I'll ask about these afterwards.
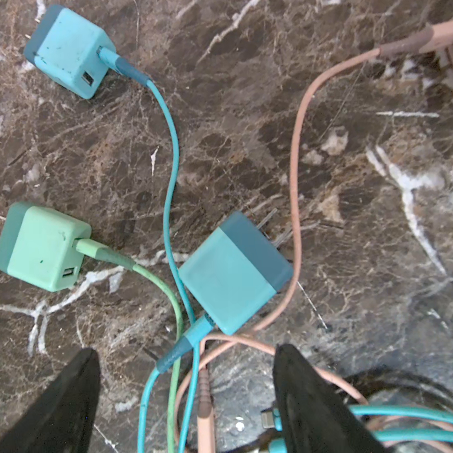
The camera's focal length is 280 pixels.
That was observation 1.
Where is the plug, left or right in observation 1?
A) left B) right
A
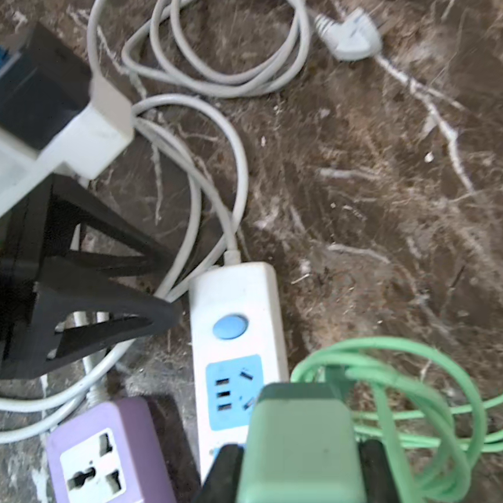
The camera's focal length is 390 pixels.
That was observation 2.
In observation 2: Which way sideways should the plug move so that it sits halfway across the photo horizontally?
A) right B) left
B
